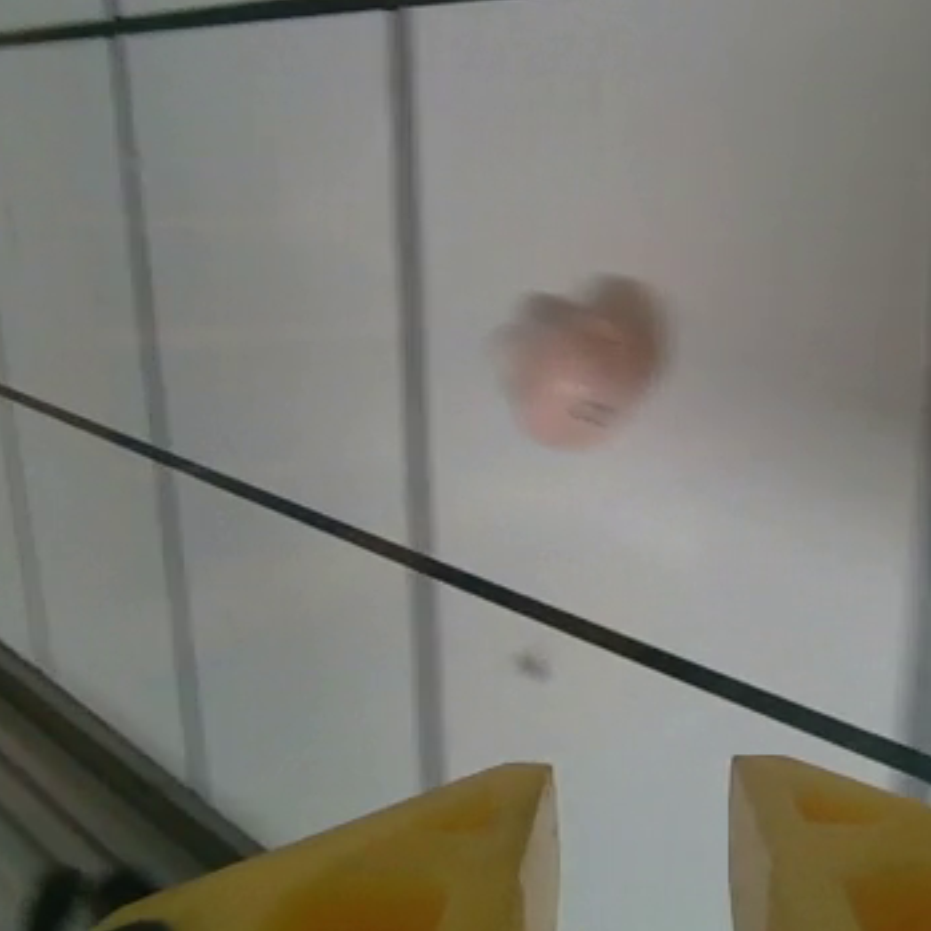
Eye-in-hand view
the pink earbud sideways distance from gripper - Left 0.3 inches.
